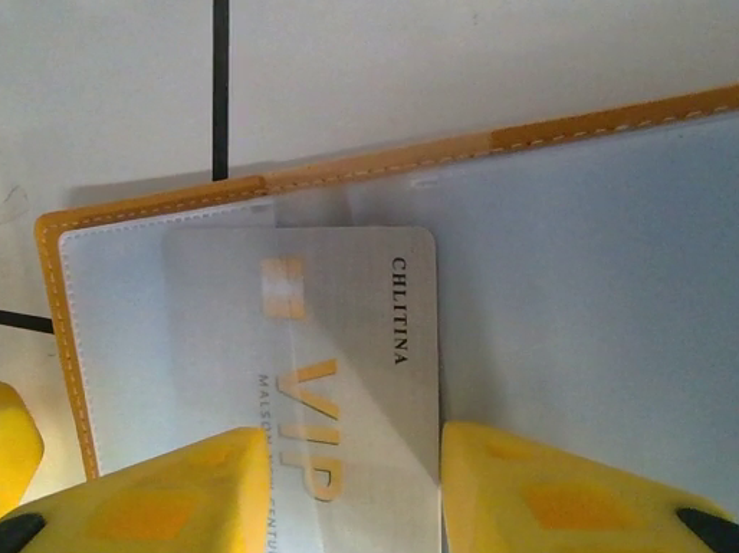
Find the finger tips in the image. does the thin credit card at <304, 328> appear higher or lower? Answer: higher
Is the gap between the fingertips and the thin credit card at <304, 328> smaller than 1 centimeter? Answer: no
